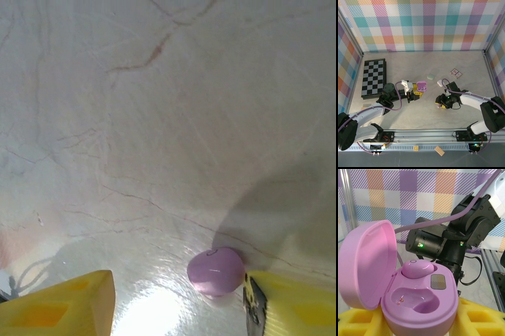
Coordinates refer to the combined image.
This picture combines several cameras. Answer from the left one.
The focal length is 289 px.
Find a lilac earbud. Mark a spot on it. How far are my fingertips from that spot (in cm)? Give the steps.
Where the fingertips would meet: pixel (178, 285), depth ≈ 9.3 cm
Lilac earbud: pixel (215, 272), depth ≈ 9.5 cm
Forward = object depth - fingertip depth = 9.5 - 9.3 = 0.2 cm
Right of the fingertips ≈ 1.2 cm
Down from the fingertips ≈ -0.4 cm
Straight-line distance = √(forward² + right² + down²) = √(0.2² + 1.2² + (-0.4)²) = 1.3 cm
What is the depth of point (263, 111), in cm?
7.1
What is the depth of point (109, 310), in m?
0.089
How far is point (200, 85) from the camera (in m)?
0.078
